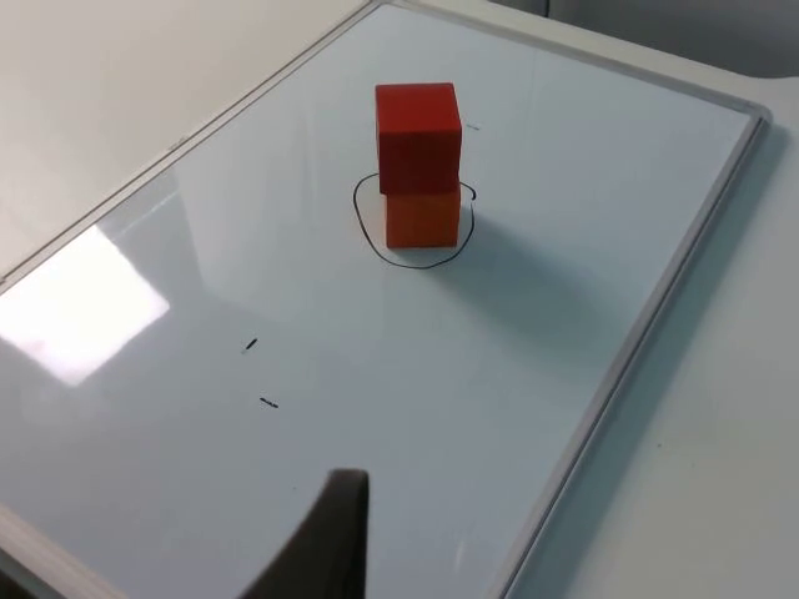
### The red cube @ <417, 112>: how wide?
0.050 metres.

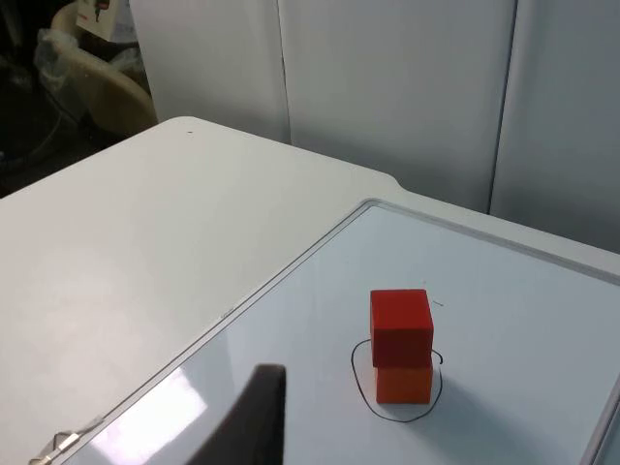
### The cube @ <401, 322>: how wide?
0.051 metres.

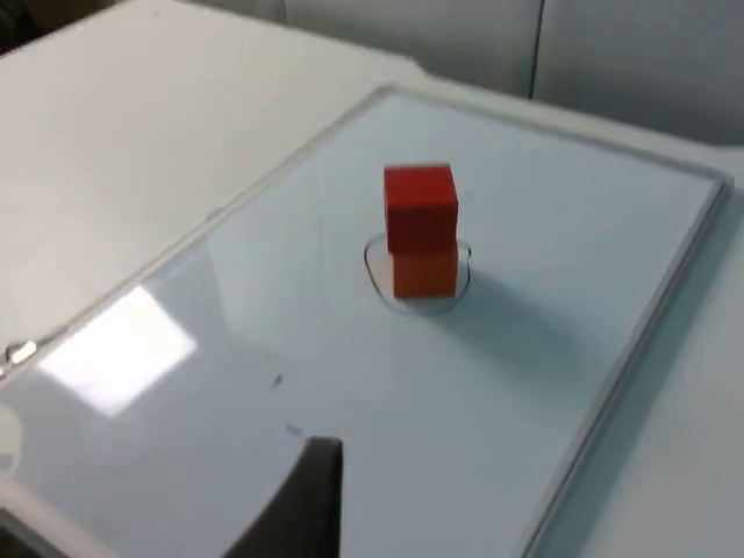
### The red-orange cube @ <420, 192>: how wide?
0.050 metres.

